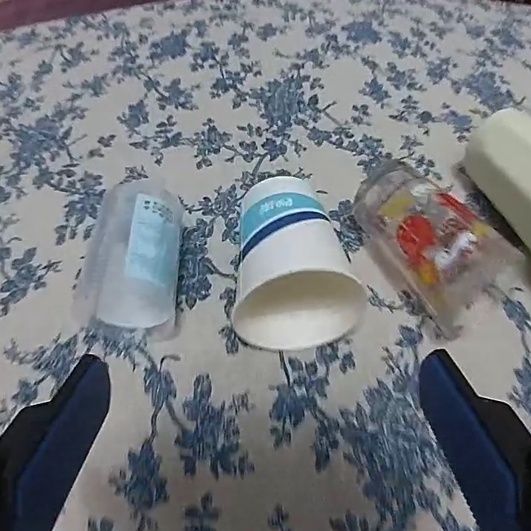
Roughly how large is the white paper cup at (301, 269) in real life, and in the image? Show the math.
Real span ≈ 9.7 cm
Edge pixels: (295, 350), (309, 185)
Apparent span = √((309 − 295)² + (350 − 185)²) = 166 px
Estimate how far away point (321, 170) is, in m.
0.349
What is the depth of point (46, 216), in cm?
31.9
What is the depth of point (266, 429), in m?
0.225
